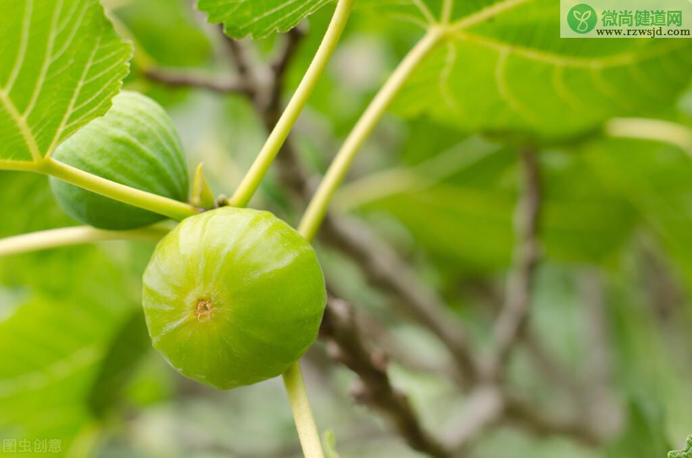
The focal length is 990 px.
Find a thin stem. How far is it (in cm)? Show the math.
Pixel: (363, 135)
Edge pixels: (300, 232), (431, 29)
Size in the image = sqrt((431 - 300)^2 + (232 - 29)^2) = 242 px
Physical size: about 6.2 cm
Distance = focal length * physical size / size in the image = 990 * 6.2 / 242 = 25.4 cm
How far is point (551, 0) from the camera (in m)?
0.27
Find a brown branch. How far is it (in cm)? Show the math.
Pixel: (519, 268)
Edge pixels: (496, 376), (534, 152)
Size in the image = sqrt((534 - 496)^2 + (376 - 152)^2) = 227 px
Physical size: about 8.7 cm
Distance = focal length * physical size / size in the image = 990 * 8.7 / 227 = 37.9 cm
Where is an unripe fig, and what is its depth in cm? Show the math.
Pixel: (232, 296)
Edge pixels: (148, 327), (318, 265)
Size in the image = sqrt((318 - 148)^2 + (327 - 265)^2) = 181 px
Physical size: about 4.0 cm
Distance = focal length * physical size / size in the image = 990 * 4.0 / 181 = 21.9 cm
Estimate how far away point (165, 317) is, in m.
0.22
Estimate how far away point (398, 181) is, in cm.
44.5
